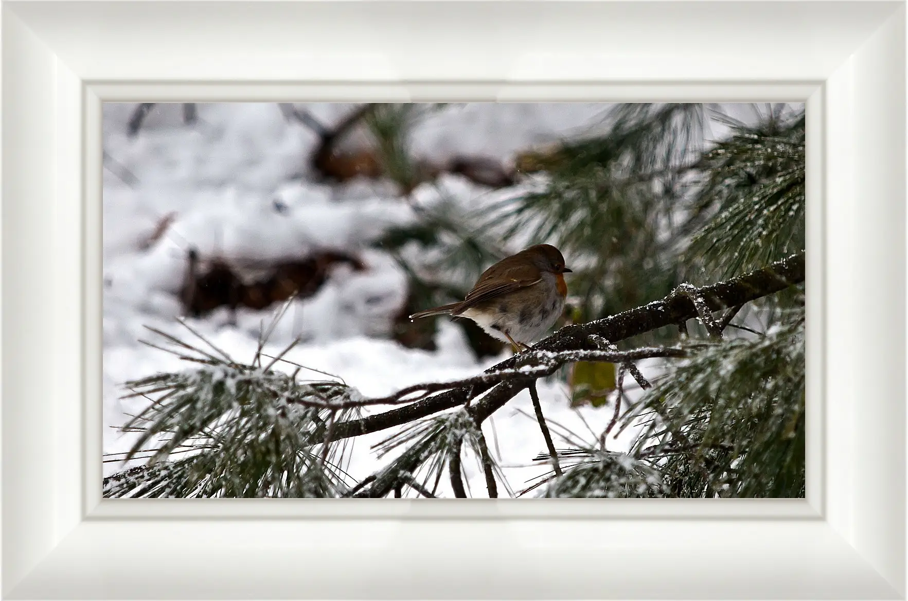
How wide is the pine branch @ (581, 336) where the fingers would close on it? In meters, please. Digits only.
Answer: 0.016
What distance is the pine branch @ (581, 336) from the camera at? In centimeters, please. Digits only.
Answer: 53.5
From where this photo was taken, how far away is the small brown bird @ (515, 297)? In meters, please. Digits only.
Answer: 0.604
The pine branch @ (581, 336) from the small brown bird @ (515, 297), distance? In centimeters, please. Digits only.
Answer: 8.6
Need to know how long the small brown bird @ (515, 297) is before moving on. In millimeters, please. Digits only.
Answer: 139
